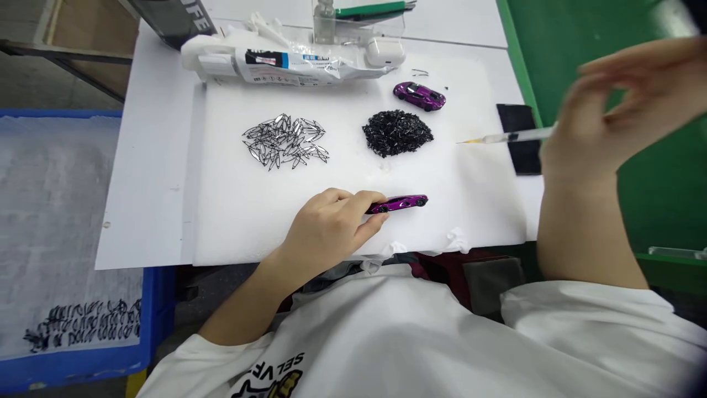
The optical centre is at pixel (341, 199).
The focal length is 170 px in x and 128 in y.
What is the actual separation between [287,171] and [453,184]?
0.215m

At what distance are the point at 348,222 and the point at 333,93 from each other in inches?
9.41

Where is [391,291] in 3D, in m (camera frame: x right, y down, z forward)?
(0.074, 0.181, 0.260)

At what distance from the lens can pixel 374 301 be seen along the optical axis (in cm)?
22.5

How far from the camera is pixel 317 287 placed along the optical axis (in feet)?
0.958

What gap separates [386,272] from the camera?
0.313 metres

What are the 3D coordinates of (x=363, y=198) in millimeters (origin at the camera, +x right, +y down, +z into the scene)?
(19, -2, 154)

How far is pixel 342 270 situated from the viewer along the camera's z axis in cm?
30.9

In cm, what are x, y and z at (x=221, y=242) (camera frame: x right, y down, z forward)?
(-12.9, 6.1, 18.8)

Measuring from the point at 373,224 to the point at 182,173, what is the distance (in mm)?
244

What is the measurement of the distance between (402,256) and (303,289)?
20.3 cm

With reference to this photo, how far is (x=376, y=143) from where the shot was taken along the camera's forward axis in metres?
0.225

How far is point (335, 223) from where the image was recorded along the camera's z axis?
0.472ft

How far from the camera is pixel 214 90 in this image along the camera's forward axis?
0.709 ft

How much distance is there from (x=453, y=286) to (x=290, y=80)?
102.2cm

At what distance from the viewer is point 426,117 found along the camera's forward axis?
0.819 ft

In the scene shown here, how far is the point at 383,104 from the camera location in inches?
9.69
